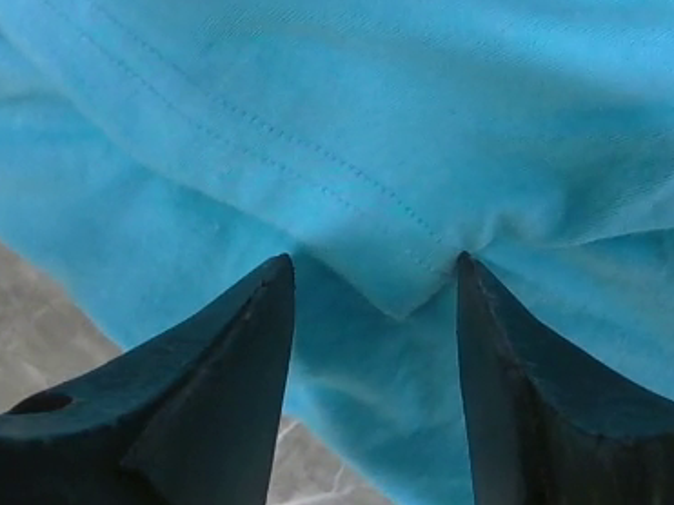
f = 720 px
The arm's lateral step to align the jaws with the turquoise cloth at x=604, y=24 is 3.8 centimeters to the right.
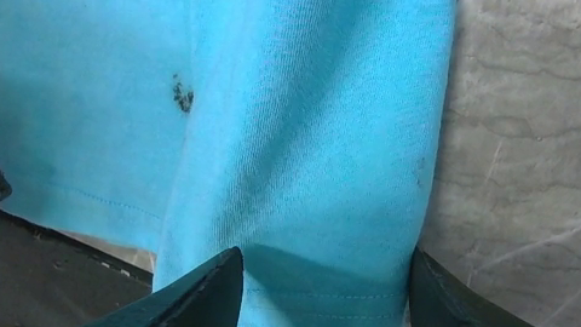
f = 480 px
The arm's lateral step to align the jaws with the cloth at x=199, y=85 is 4.0 centimeters to the left.
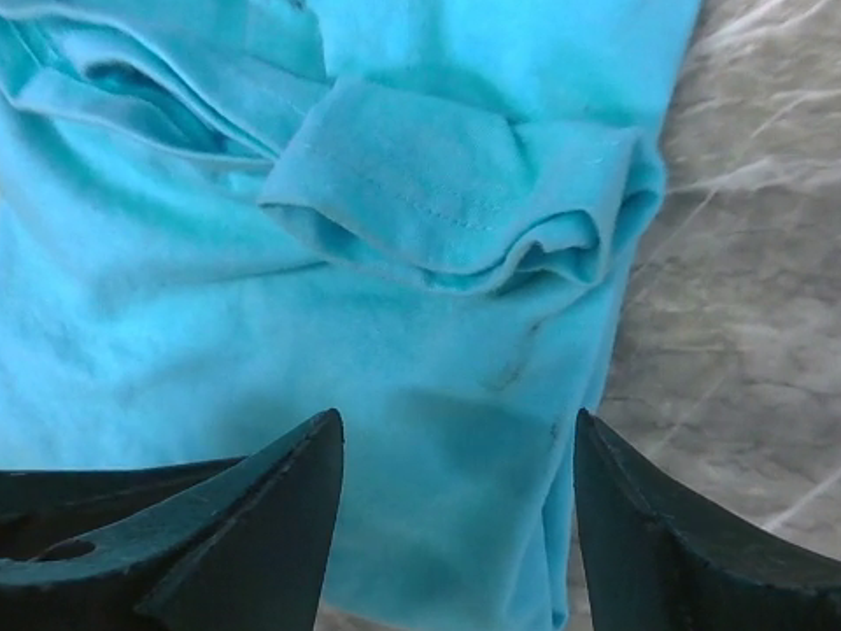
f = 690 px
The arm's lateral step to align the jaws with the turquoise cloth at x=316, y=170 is 2.7 centimeters to the left.
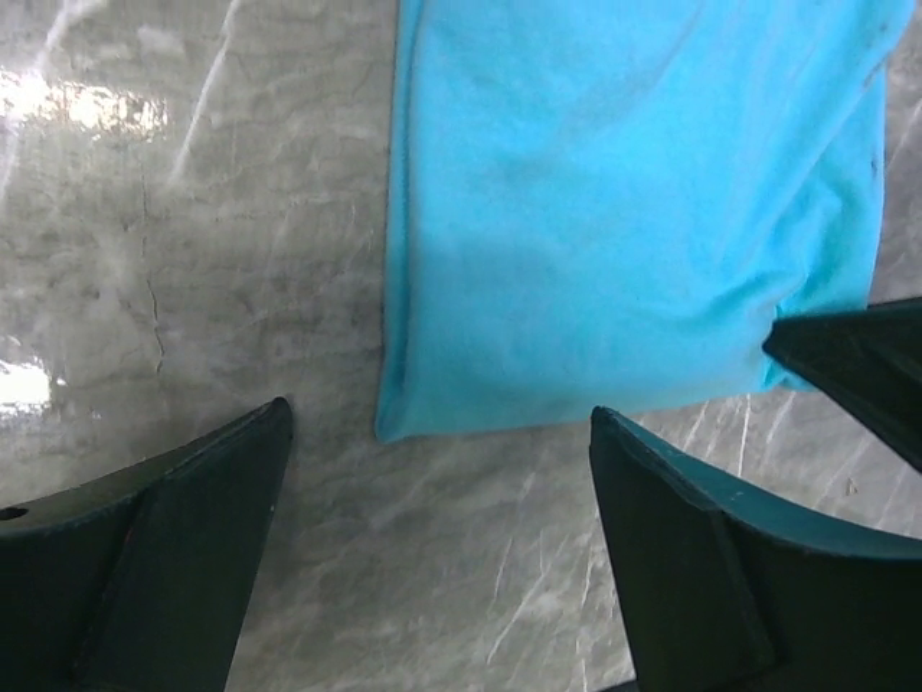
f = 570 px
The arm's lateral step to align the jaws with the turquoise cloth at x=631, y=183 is 6.0 centimeters to the right.
